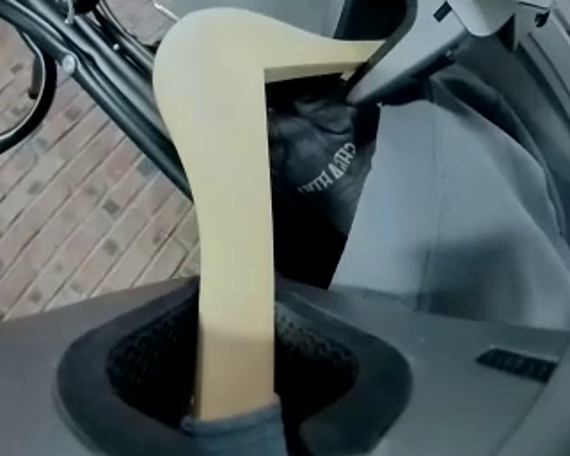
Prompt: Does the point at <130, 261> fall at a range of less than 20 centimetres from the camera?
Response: no

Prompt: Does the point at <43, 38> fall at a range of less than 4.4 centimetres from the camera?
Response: no

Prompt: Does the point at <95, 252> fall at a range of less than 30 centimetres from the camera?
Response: no

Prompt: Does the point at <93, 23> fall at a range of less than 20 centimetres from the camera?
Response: yes

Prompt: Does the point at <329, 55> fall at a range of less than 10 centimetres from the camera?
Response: no

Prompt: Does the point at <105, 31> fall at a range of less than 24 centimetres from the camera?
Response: yes

